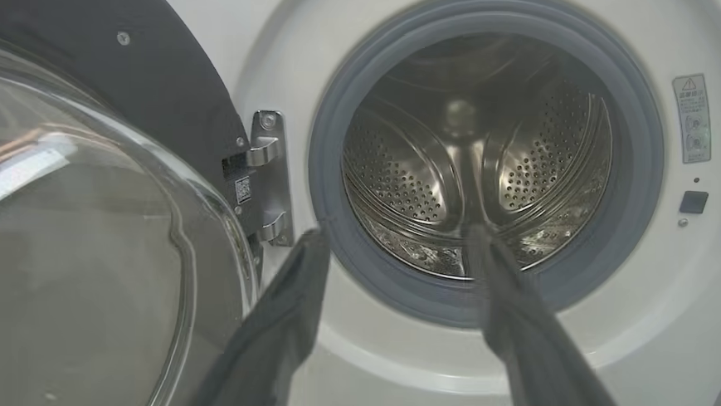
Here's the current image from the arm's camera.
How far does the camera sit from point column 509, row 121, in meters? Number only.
0.355
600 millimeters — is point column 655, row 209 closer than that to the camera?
Yes.
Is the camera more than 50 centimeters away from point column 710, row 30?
No.
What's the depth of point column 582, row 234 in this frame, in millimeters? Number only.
379
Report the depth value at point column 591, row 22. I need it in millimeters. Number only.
284
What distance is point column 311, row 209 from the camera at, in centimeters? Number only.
38.1
